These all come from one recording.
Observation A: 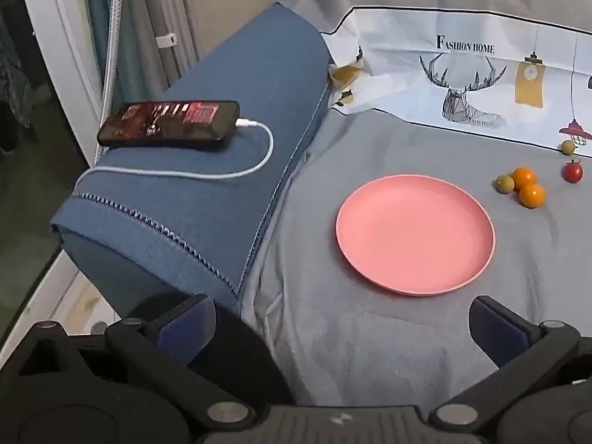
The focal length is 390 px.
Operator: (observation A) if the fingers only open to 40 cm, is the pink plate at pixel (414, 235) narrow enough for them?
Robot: Yes
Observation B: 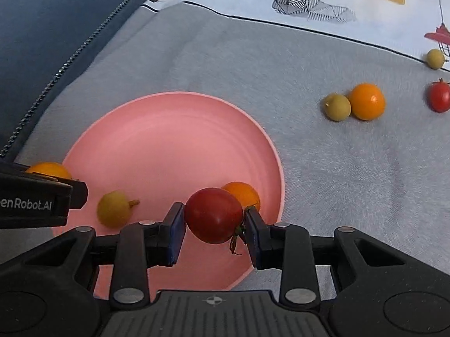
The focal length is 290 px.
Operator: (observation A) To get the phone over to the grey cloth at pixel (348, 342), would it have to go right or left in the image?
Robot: Right
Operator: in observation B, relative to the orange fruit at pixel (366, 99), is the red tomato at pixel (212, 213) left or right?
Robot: Left
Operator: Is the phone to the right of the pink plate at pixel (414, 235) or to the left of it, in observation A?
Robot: Left
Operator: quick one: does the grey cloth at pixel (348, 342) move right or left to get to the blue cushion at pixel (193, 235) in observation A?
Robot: Left
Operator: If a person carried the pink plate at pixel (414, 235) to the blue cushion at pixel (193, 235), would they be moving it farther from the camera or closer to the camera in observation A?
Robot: Closer
